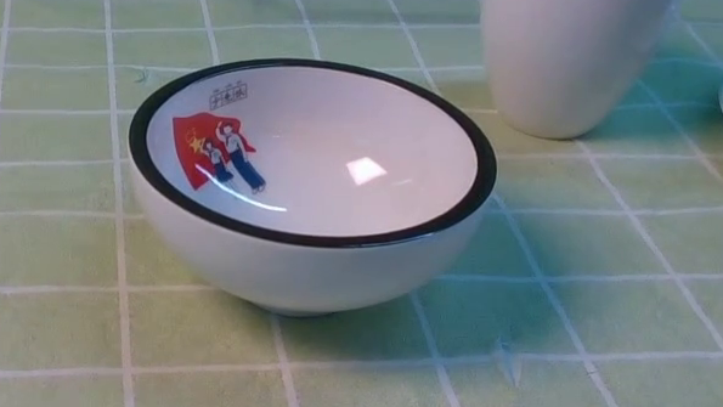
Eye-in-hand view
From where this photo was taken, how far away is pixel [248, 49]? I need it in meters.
Approximately 0.528 m
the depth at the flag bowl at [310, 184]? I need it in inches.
Approximately 15.5 in
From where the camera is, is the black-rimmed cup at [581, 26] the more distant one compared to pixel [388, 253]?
Yes
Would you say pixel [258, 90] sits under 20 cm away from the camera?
No
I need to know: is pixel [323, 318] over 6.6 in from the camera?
Yes
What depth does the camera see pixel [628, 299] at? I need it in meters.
Approximately 0.391 m
